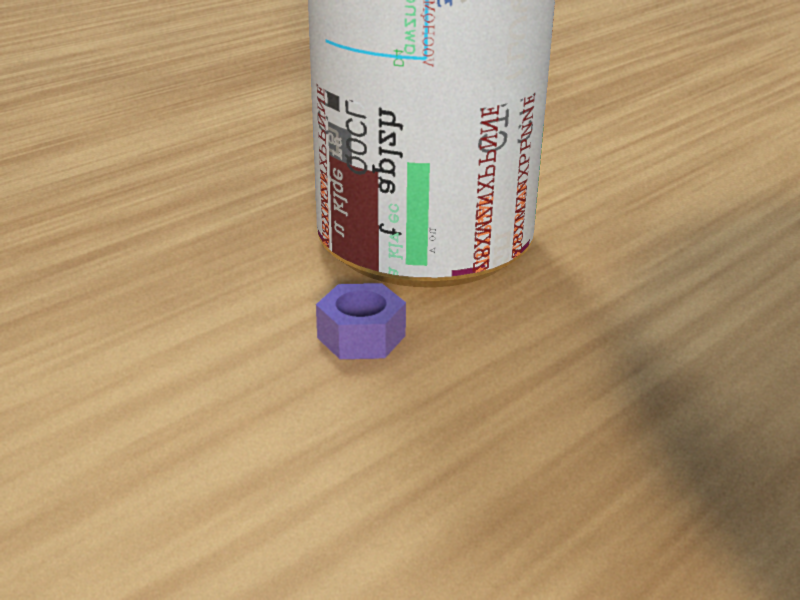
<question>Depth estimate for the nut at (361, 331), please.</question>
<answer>~19.1 cm</answer>
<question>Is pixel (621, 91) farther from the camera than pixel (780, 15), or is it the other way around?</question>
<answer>Pixel (780, 15)</answer>
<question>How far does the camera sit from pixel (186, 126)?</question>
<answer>~30.5 cm</answer>
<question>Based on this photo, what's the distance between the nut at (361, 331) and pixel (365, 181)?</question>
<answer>~3.5 cm</answer>
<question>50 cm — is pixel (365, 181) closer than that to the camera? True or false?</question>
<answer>True</answer>
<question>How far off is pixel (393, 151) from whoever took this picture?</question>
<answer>~19.9 cm</answer>
